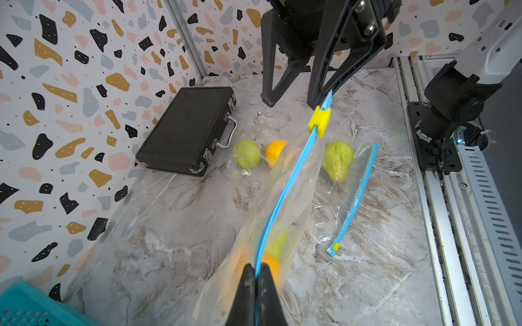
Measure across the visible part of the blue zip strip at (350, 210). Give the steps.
Real size ~ 26.6 cm
Edge pixels: (331, 255), (378, 145)
Apparent size = sqrt((378 - 331)**2 + (255 - 145)**2) = 120 px
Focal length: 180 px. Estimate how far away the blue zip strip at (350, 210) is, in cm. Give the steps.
Depth = focal length * real size / apparent size = 180 * 26.6 / 120 = 39.9 cm
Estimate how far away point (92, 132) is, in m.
0.461
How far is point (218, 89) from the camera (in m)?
0.601
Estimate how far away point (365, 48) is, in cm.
15.6
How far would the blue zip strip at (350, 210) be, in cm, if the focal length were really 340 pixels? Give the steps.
Depth = focal length * real size / apparent size = 340 * 26.6 / 120 = 75.4 cm
